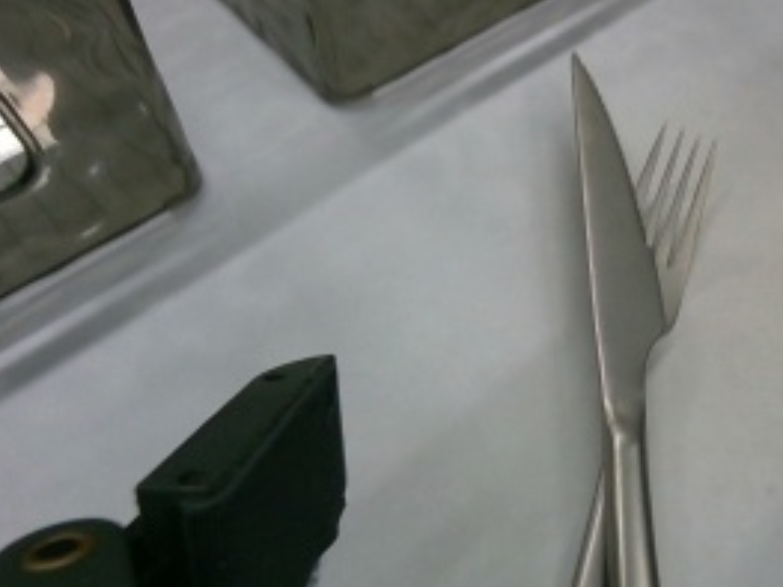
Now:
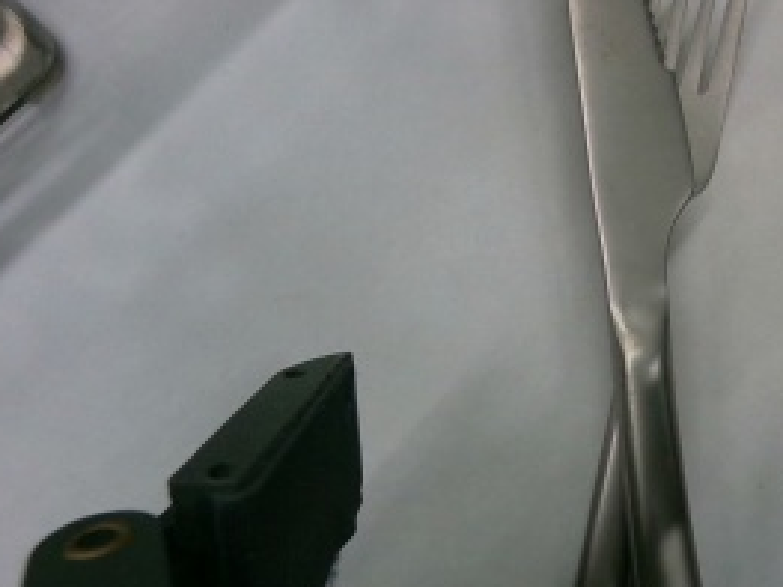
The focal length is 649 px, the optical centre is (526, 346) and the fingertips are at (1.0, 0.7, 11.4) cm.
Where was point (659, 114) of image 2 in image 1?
[641, 274]
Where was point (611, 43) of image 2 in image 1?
[612, 223]
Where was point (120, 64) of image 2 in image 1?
[244, 192]
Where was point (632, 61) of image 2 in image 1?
[624, 237]
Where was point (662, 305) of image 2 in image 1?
[640, 405]
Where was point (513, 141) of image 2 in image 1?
[531, 282]
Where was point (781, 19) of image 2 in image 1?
[725, 226]
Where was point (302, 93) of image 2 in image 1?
[378, 229]
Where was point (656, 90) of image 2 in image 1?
[639, 259]
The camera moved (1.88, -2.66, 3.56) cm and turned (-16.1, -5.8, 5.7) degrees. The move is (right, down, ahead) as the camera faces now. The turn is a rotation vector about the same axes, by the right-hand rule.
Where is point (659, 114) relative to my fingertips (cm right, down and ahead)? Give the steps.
Same point in image 1: (641, 274)
Lens distortion: small
With the camera's turn undone = (641, 274) rotated by (16.1, 5.8, -5.7) degrees = (704, 58)
Shift in y = 58 - 114 = -56 px
Pixels from centre = 58 - 346 = -288 px
Depth = (focal length · move down - pixels from centre · move ahead) / shift = (649 · (-2.66) - (-288) · 3.56) / (-56) = (-1726.34 - (-1025.28)) / (-56) = -701.06 / (-56) = 12.5 cm
Right of the camera = (x - centre x) · depth / focal length = (659 - 526) · 12.5 / 649 = 2.6 cm
Down from the camera = (y - centre y) · depth / focal length = (114 - 346) · 12.5 / 649 = -4.5 cm
Offset = (right, down, depth) - fingertips = (2.6, -4.5, 12.5) - (1.0, 0.7, 11.4) = (1.6, -5.2, 1.1) cm
Between the fingers? no
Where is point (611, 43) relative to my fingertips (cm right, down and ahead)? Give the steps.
Same point in image 1: (612, 223)
Lens distortion: small
With the camera's turn undone = (612, 223) rotated by (16.1, 5.8, -5.7) degrees = (669, 0)
Shift in x = 669 - 611 = 58 px
Pixels from centre = 669 - 526 = 143 px
Depth = (focal length · move right - pixels from centre · move ahead) / shift = (649 · 1.88 - 143 · 3.56) / 58 = (1220.12 - 509.08) / 58 = 711.04 / 58 = 12.3 cm
Right of the camera = (x - centre x) · depth / focal length = (611 - 526) · 12.3 / 649 = 1.6 cm
Down from the camera = (y - centre y) · depth / focal length = (43 - 346) · 12.3 / 649 = -5.7 cm
Offset = (right, down, depth) - fingertips = (1.6, -5.7, 12.3) - (1.0, 0.7, 11.4) = (0.6, -6.4, 0.9) cm
Between the fingers? no
